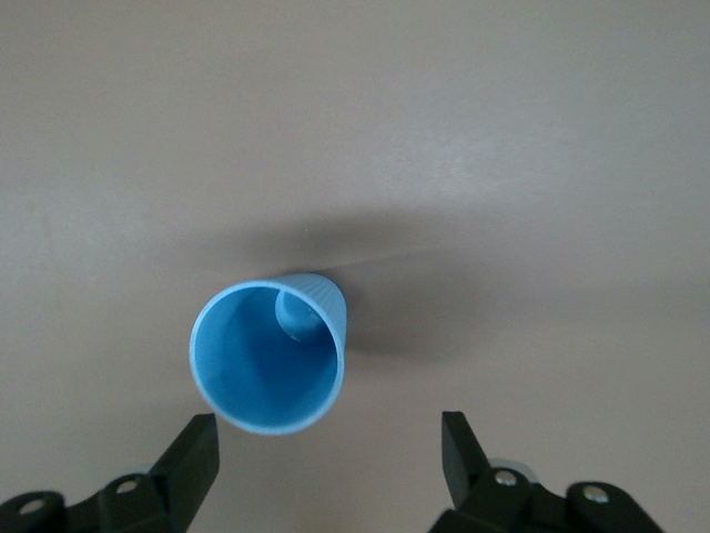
Taking depth into account, point (659, 31) and point (49, 442) are 57 cm apart.
Going straight from point (685, 251) to point (41, 182) covers 49 cm.
Looking through the camera, point (41, 182) is about 34 cm away.
Point (111, 291) and point (220, 167) are 14 cm apart.
The distance between the lens and point (220, 167) is 32 cm.
The depth offset of point (49, 442) relative to point (685, 251) is 8 cm.
